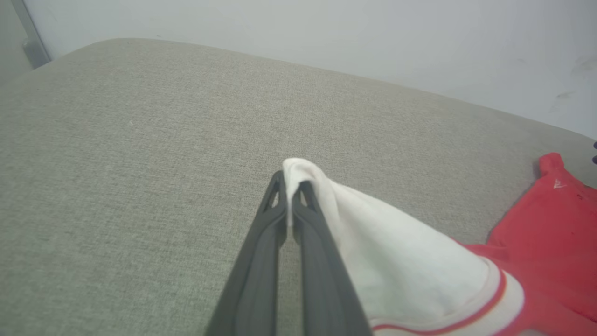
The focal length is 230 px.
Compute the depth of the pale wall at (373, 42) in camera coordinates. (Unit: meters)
~0.546 meters
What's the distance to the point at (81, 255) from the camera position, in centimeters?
~13.0 centimeters
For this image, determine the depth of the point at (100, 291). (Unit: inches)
~4.8 inches
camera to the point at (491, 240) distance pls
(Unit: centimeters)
~18.6 centimeters
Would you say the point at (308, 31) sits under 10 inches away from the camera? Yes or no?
no
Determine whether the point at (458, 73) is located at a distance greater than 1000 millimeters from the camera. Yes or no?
no
